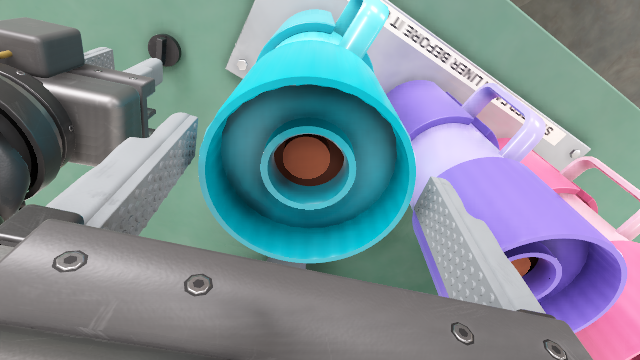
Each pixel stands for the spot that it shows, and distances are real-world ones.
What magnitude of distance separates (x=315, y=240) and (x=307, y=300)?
0.346 feet

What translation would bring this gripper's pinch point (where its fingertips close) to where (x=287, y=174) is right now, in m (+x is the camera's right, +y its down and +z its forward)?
(-0.014, 0.004, 0.014)

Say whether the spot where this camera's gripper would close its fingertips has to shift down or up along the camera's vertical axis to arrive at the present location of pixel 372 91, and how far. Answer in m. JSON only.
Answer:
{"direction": "up", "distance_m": 0.026}

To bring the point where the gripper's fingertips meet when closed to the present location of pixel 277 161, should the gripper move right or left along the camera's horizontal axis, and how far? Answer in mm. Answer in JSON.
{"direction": "left", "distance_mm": 19}

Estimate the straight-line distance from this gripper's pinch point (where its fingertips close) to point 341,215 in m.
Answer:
0.033

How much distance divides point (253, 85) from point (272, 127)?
0.032 metres

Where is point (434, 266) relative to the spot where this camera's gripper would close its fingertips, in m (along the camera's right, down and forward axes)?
(0.069, 0.057, 0.039)

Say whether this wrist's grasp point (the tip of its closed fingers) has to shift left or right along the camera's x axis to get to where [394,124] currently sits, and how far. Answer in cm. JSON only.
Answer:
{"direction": "right", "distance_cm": 3.0}

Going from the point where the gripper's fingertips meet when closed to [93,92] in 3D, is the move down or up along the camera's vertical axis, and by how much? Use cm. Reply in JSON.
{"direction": "up", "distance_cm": 4.0}

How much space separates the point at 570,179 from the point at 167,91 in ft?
1.468

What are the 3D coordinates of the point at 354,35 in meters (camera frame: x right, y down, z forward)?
(0.020, -0.083, 0.189)

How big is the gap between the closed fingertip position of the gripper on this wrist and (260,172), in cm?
2.6

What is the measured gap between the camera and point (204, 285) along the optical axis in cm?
5.7

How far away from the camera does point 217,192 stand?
144 millimetres

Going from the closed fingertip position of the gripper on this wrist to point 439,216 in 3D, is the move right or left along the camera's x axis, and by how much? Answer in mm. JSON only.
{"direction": "right", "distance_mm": 53}

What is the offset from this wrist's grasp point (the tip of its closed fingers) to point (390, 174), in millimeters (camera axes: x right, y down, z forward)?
(36, 4, 5)

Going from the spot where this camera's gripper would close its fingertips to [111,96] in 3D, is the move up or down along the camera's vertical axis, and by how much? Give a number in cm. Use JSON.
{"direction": "up", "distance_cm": 3.8}

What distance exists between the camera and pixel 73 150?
186 millimetres

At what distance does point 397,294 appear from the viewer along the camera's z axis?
0.068 m

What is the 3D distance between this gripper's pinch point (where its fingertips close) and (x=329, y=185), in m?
0.014
